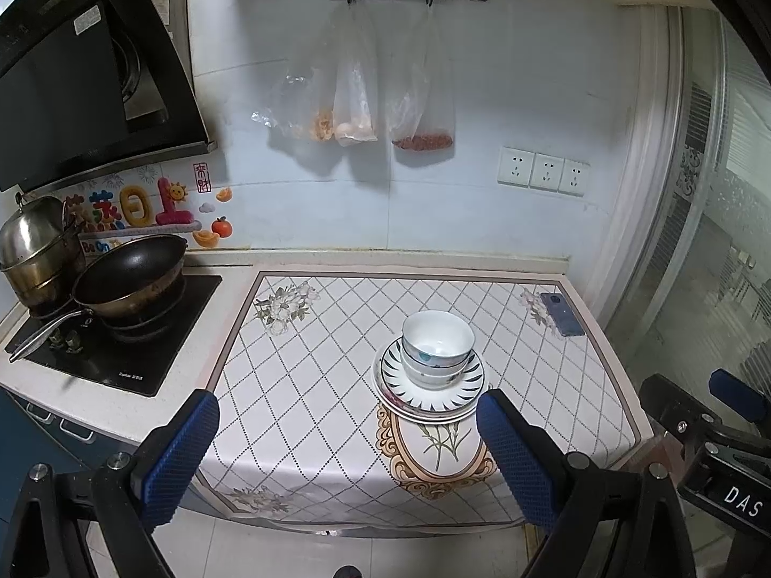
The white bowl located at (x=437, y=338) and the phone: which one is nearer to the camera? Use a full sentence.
Depth-wise, of the white bowl located at (x=437, y=338) and the phone, the nearer is the white bowl.

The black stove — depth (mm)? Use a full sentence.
Relative to the camera, the black stove sits at a depth of 620 mm.

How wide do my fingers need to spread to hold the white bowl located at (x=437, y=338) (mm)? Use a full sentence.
Side to side, the width of the white bowl located at (x=437, y=338) is about 114 mm.

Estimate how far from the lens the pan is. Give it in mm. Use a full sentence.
The distance from the camera to the pan comes out to 733 mm.

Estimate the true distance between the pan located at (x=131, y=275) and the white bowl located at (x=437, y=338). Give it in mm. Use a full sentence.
Measured point to point, the pan located at (x=131, y=275) and the white bowl located at (x=437, y=338) are 761 mm apart.

